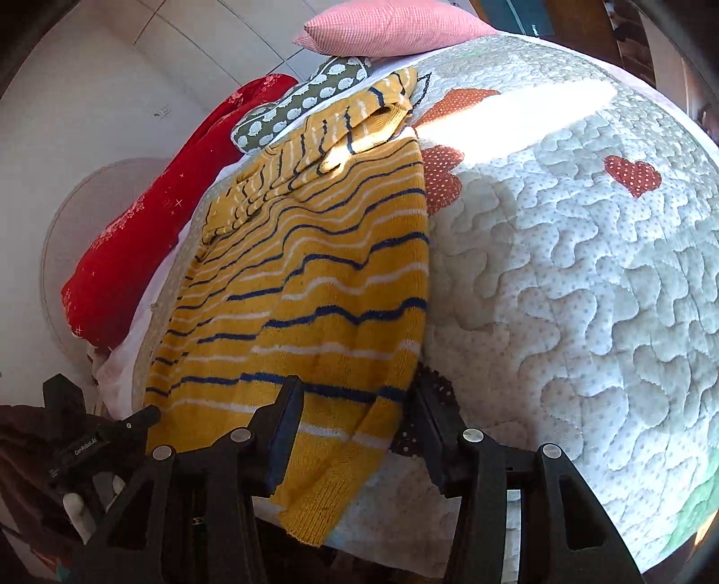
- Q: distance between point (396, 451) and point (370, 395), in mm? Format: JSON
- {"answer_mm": 28}
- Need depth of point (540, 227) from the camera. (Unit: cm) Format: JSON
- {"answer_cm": 11.9}
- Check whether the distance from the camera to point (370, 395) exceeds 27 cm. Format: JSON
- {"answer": false}
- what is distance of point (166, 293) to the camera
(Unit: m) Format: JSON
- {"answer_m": 0.481}
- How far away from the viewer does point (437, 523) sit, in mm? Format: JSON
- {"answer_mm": 85}
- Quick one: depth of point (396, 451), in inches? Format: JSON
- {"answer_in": 4.3}
